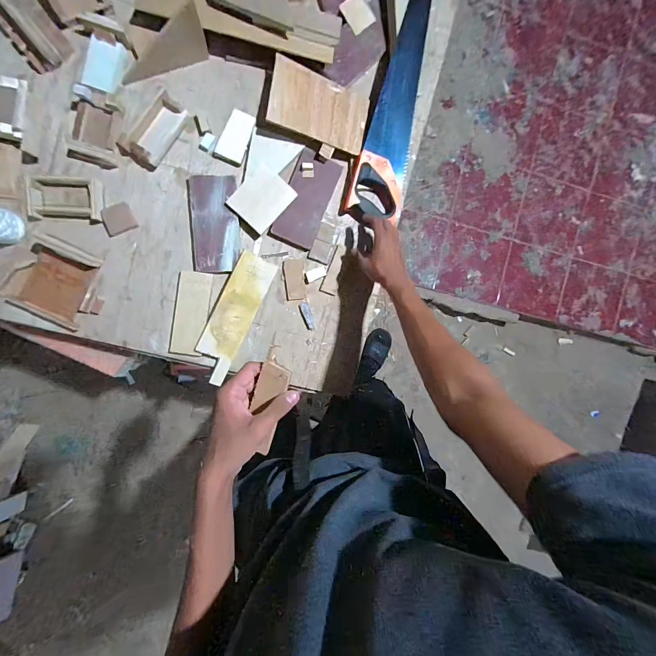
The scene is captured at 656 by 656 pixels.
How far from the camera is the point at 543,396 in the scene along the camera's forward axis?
5.210 ft

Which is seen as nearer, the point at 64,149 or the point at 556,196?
the point at 64,149

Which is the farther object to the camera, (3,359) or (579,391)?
(579,391)

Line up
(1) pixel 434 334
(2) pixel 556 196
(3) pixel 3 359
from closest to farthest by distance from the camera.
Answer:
(1) pixel 434 334 < (3) pixel 3 359 < (2) pixel 556 196

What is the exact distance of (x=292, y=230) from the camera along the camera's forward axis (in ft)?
2.208

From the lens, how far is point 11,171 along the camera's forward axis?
599mm

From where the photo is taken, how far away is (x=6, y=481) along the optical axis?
1.339 metres

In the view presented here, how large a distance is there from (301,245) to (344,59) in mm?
397

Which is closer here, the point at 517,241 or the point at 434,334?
the point at 434,334

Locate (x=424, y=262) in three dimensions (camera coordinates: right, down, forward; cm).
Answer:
(40.9, -27.7, 133.6)

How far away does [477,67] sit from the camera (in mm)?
1343

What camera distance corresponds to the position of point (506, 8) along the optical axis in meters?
1.317

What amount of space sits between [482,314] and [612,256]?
2.208ft

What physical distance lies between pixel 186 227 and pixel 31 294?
12.45 inches

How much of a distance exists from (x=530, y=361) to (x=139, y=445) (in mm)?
1914

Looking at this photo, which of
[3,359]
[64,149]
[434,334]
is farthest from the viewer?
[3,359]

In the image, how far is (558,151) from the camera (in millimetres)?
1394

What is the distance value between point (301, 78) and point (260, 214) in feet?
0.925

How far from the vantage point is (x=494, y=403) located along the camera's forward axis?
0.351 m

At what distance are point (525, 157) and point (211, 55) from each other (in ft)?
4.383

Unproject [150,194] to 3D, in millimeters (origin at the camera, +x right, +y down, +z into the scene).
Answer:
(-362, -272, 641)

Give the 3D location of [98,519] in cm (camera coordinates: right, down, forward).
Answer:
(-111.3, 92.6, 152.3)

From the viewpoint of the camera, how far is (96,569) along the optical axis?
1597 millimetres
